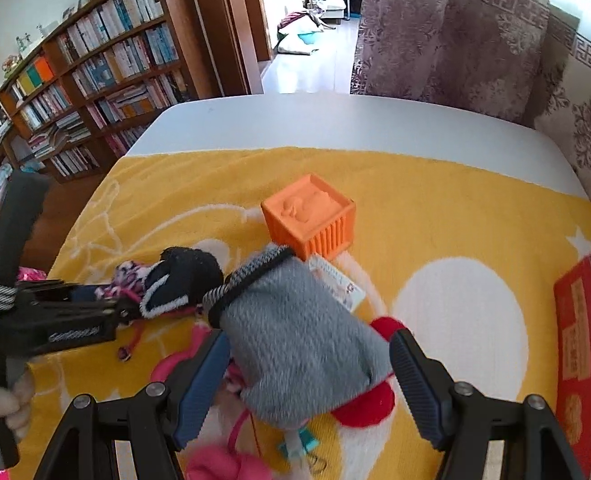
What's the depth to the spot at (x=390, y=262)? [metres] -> 0.230 metres.
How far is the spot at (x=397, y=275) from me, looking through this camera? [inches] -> 8.7 inches.
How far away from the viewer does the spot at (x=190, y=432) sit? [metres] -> 0.066 metres.
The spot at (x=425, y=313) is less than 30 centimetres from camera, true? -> Yep.
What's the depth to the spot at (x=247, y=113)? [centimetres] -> 41.3 centimetres.
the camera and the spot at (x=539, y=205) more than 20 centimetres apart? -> Yep.
